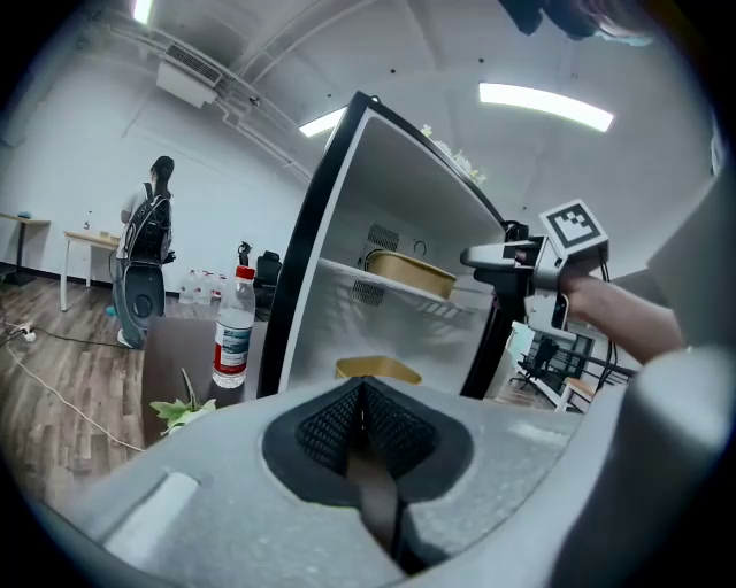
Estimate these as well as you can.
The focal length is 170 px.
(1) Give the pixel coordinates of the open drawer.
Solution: Not found
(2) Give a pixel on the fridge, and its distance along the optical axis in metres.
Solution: (390, 194), 0.32 meters
